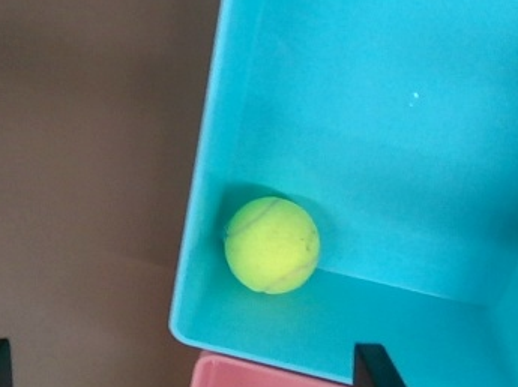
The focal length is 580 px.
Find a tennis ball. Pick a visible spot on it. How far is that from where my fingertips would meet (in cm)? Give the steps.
Where the fingertips would meet: pixel (187, 356), depth ≈ 16.4 cm
Tennis ball: pixel (271, 236), depth ≈ 37.1 cm
Forward = object depth - fingertip depth = 37.1 - 16.4 = 20.7 cm
Right of the fingertips ≈ 4.0 cm
Down from the fingertips ≈ -0.1 cm
Total distance = sqrt(forward^2 + right^2 + down^2) = sqrt(20.7^2 + 4.0^2 + (-0.1)^2) = 21.1 cm
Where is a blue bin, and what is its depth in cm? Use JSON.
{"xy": [457, 60], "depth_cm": 35.7}
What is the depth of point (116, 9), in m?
0.382
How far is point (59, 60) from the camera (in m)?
0.404
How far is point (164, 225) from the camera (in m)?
0.448
